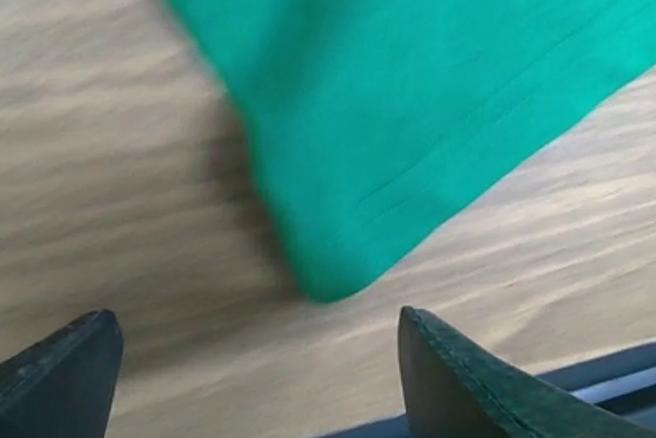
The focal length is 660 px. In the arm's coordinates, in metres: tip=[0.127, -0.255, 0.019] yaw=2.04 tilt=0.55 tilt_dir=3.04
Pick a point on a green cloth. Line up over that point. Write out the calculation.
Green cloth: at (410, 10)
Going straight down, the gripper lands at: (244, 299)
Gap right in the picture ≈ 0.037 m
Gap up in the picture ≈ 0.066 m
Picture right, in the arm's axes = (cos(yaw), sin(yaw)) = (cos(2.04), sin(2.04)) = (-0.452, 0.892)
Picture up, in the arm's axes = (-sin(yaw), cos(yaw)) = (-0.892, -0.452)
Move = gap right × picture right + gap up × picture up = 0.037 × (-0.452, 0.892) + 0.066 × (-0.892, -0.452) = (-0.076, 0.003) m
New position = tip + move = (0.127, -0.255) + (-0.076, 0.003) = (0.051, -0.252) m
Length of the move = √((-0.076)² + 0.003²) = 0.076 m
Lined up already (within 0.02 m)? 0.076 ≥ 0.02, so no
